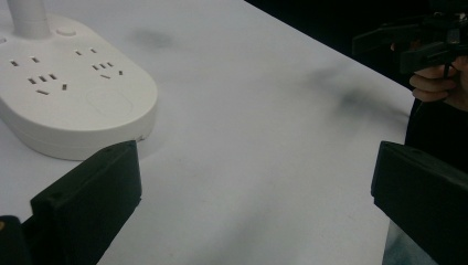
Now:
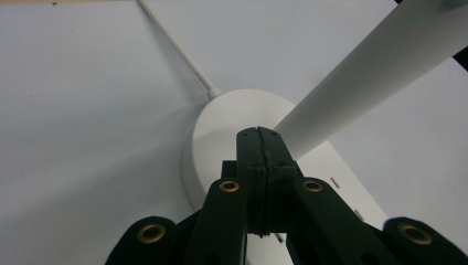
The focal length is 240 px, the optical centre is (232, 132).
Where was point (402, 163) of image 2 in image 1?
[210, 71]
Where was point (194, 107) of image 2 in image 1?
out of view
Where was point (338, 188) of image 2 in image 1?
[96, 53]
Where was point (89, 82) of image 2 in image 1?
out of view
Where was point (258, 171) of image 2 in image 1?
out of view
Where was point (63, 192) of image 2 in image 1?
out of view
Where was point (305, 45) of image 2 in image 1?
[133, 16]
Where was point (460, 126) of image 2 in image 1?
[284, 58]
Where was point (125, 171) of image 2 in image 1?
out of view
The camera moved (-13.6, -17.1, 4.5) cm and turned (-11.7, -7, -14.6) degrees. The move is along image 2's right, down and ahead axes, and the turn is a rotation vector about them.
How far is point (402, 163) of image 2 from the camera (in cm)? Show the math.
In image 1: (210, 71)
Lens distortion: small
Without the rotation = (210, 71) rotated by (11.7, 7, 14.6) degrees = (263, 15)
Shift in y = 15 - 163 = -148 px
Pixels from centre = 15 - 132 = -117 px
Depth = (focal length * move down - pixels from centre * move ahead) / shift = (240 * (-17.1) - (-117) * 4.5) / (-148) = (-4104 - (-526.5)) / (-148) = -3577.5 / (-148) = 24.2 cm
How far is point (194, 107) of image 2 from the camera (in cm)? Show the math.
In image 1: out of view, so can't triangulate
Depth by eye ≈ 17.8 cm
